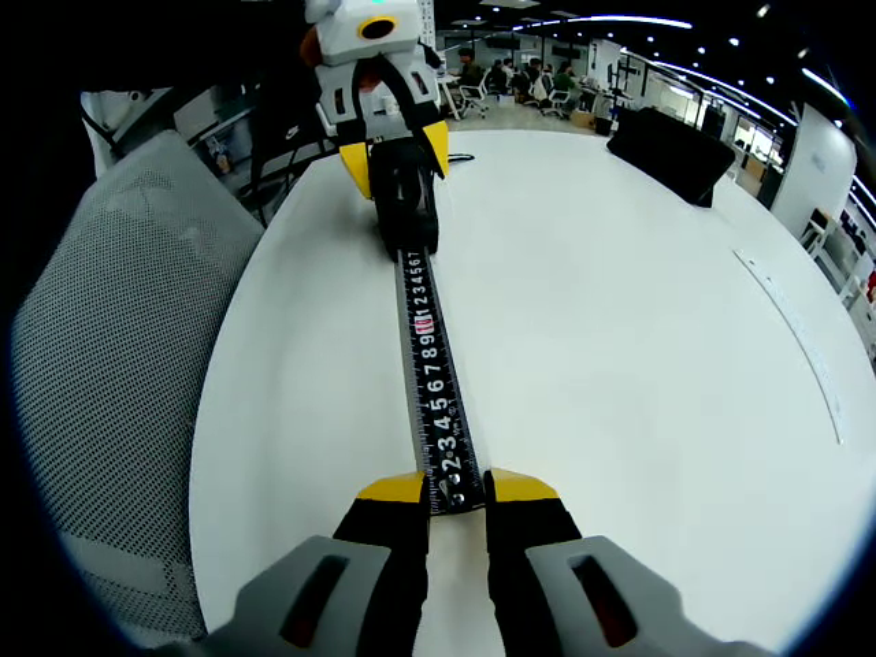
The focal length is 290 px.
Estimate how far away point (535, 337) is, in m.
0.171
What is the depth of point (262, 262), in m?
0.245
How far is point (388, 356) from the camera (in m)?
0.168
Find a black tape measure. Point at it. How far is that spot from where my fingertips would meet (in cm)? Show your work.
Where the fingertips would meet: pixel (457, 468), depth ≈ 12.5 cm
Black tape measure: pixel (440, 423), depth ≈ 12.6 cm
Ahead = object depth − fingertip depth = 12.6 − 12.5 = 0.1 cm
Right of the fingertips ≈ -0.8 cm
Down from the fingertips ≈ -2.2 cm
Distance = √(ahead² + right² + down²) = √(0.1² + (-0.8)² + (-2.2)²) = 2.3 cm
